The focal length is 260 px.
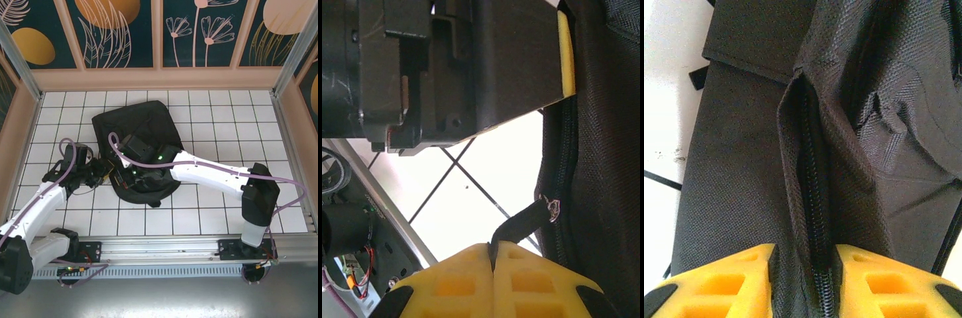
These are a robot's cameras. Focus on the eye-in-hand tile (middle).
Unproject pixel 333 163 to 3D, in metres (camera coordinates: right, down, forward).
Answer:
(-0.208, 0.007, 0.374)

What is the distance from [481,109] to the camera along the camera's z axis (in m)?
0.094

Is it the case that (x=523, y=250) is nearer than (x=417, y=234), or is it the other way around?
(x=523, y=250)

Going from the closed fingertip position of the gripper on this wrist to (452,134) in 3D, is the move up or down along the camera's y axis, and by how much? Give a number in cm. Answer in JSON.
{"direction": "up", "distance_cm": 4.4}

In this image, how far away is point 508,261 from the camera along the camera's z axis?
74 mm

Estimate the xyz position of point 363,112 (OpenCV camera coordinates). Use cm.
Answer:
(-2.9, -1.1, 6.5)

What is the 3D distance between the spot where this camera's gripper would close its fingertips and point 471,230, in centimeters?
19.1

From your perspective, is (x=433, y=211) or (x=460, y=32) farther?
(x=433, y=211)

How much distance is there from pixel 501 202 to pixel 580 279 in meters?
0.201

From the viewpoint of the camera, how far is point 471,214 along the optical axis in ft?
0.917

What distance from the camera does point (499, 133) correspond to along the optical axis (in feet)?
0.890

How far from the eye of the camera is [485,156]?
0.906 ft

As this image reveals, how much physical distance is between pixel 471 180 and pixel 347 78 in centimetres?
21.0

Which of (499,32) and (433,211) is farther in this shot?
(433,211)

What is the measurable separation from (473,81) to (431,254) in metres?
0.254

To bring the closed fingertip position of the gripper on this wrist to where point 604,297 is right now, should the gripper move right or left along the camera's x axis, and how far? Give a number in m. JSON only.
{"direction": "right", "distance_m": 0.023}

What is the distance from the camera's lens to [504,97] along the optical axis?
0.091m

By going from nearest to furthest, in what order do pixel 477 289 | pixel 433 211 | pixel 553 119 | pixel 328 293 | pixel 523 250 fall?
pixel 477 289, pixel 523 250, pixel 553 119, pixel 433 211, pixel 328 293

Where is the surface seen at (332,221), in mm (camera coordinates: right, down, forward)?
(-162, 69, 288)

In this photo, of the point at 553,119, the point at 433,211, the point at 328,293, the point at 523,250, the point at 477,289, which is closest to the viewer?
the point at 477,289

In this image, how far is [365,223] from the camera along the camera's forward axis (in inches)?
12.64

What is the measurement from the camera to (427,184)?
1.013ft

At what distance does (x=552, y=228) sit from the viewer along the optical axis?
12.1cm

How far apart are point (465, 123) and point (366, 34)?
41 mm

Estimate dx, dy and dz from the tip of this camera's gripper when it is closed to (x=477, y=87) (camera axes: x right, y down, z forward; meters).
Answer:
(-0.006, -0.062, 0.003)

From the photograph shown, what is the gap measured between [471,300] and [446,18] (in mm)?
86

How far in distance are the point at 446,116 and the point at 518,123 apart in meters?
0.180
